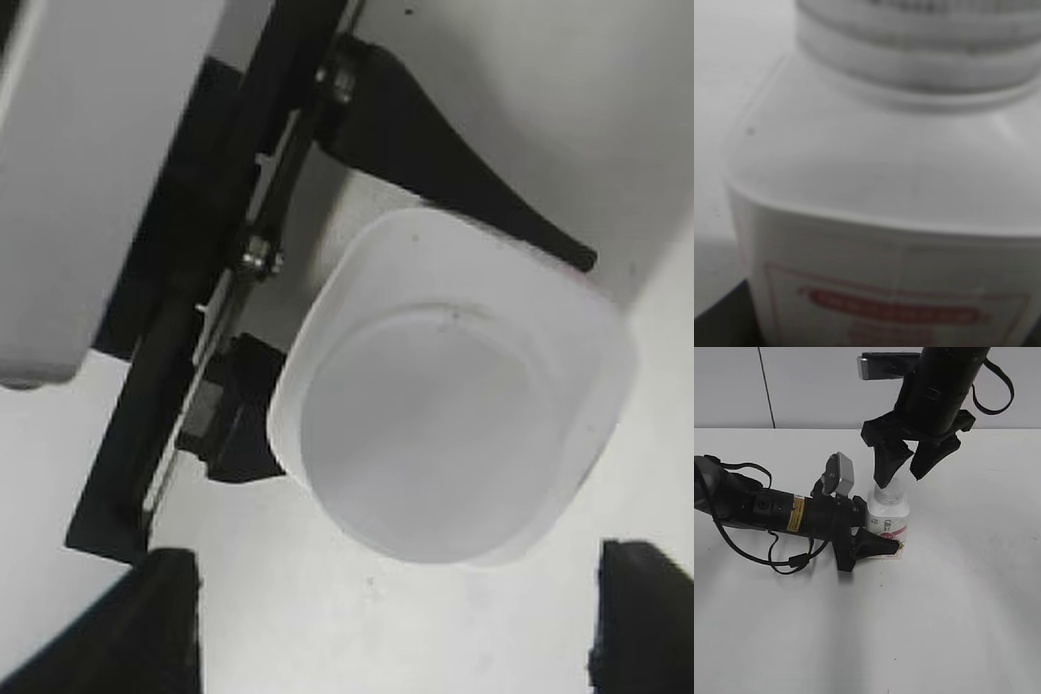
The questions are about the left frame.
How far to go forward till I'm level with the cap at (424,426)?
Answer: About 18 millimetres.
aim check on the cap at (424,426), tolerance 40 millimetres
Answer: yes
